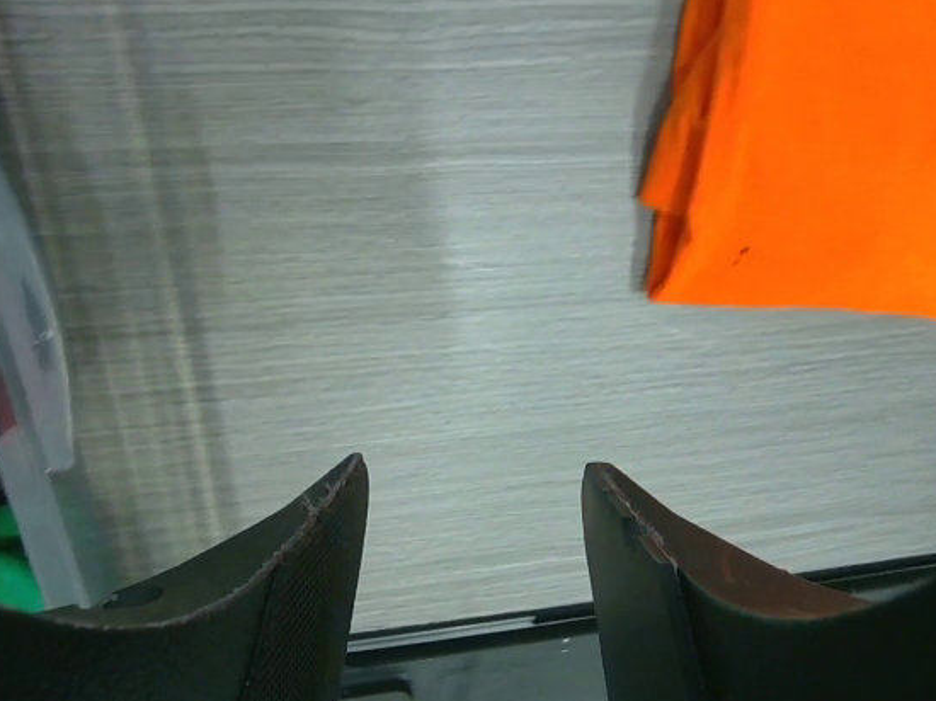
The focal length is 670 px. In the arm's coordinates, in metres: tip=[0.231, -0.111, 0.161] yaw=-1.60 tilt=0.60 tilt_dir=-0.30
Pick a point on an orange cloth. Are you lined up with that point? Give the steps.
Orange cloth: pixel (846, 155)
Where the gripper would land if it went straight down: (419, 331)
Offset right in the picture ≈ 0.182 m
Offset up in the picture ≈ 0.074 m
Picture right, in the arm's axes = (cos(yaw), sin(yaw)) = (cos(-1.60), sin(-1.60)) = (-0.029, -1.000)
Picture up, in the arm's axes = (-sin(yaw), cos(yaw)) = (1.000, -0.029)
Move = offset right × picture right + offset up × picture up = 0.182 × (-0.029, -1.000) + 0.074 × (1.000, -0.029) = (0.069, -0.184) m
Goal = tip + move = (0.231, -0.111) + (0.069, -0.184) = (0.300, -0.295) m
Length of the move = √(0.069² + (-0.184)²) = 0.197 m
Lined up (within 0.02 m)? 0.197 ≥ 0.02, so no
